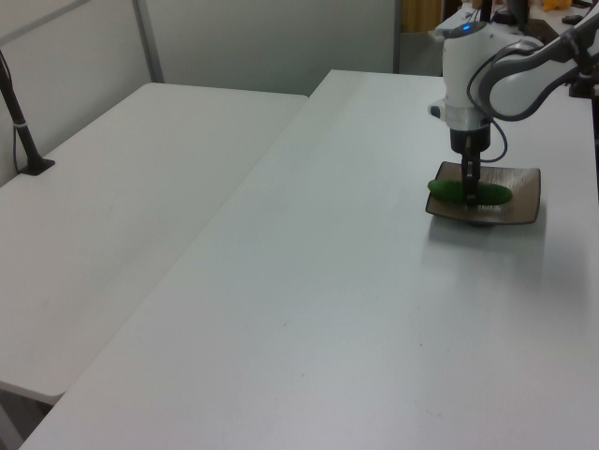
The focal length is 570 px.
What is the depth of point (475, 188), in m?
1.120
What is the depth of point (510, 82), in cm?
90.1
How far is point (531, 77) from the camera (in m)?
0.890
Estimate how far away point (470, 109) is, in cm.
103.9
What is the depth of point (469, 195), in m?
1.158
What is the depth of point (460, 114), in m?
1.053
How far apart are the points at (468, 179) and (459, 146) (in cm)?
6.6
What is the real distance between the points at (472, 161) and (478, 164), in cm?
2.5
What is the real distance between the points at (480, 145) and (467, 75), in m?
0.149
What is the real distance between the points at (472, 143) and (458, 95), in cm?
10.3
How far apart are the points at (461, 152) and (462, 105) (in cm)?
10.2
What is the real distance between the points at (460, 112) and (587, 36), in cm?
25.6
